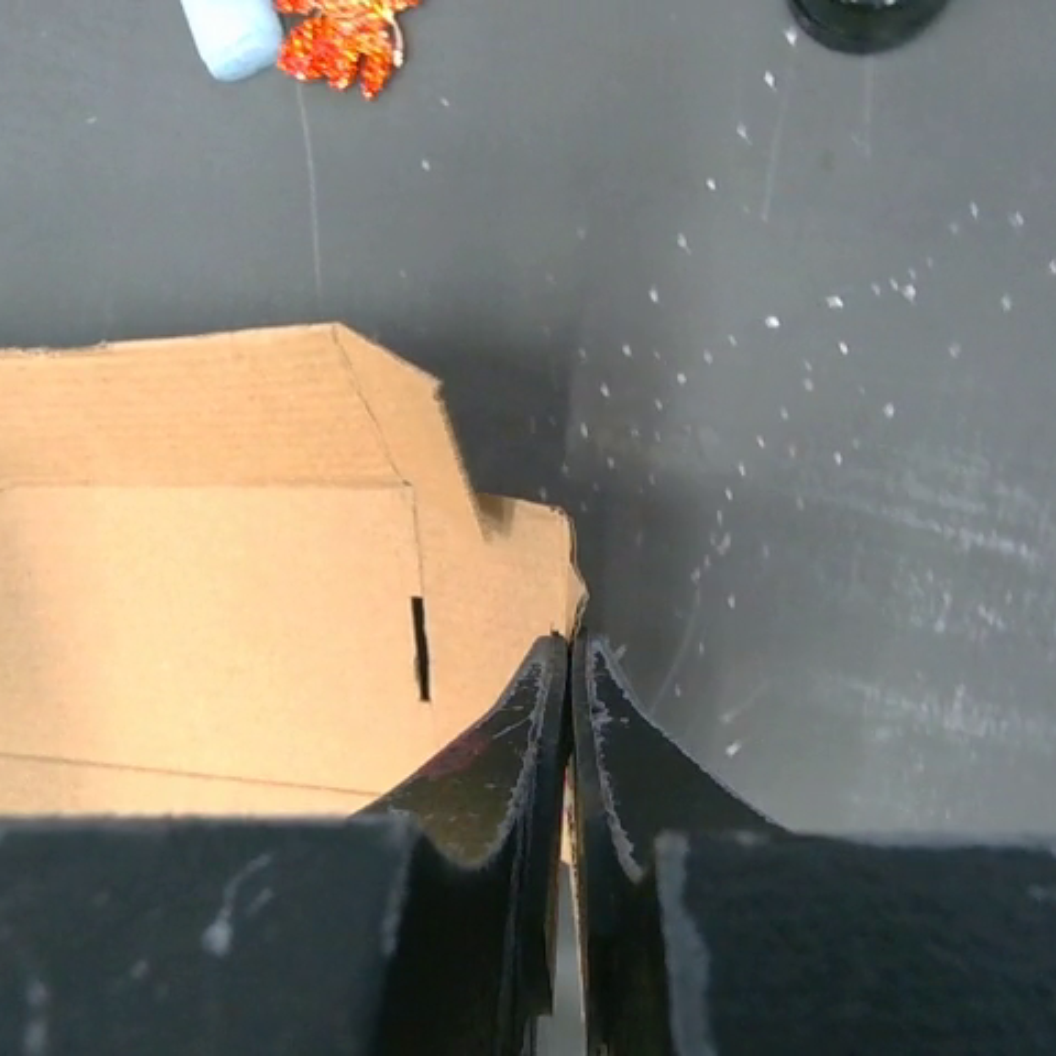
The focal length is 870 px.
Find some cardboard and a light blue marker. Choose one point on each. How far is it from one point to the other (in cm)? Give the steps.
Cardboard: pixel (205, 577), depth ~ 24.6 cm
Light blue marker: pixel (234, 31), depth ~ 22.4 cm
Offset across the image ~ 14.5 cm
Depth offset = 24.6 - 22.4 = 2.2 cm
Straight-line distance = sqrt(offset across the image**2 + depth offset**2) = sqrt(14.5**2 + 2.2**2) = 14.7 cm
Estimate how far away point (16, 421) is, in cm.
22.8
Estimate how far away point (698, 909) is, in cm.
3.2
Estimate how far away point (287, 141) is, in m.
0.237
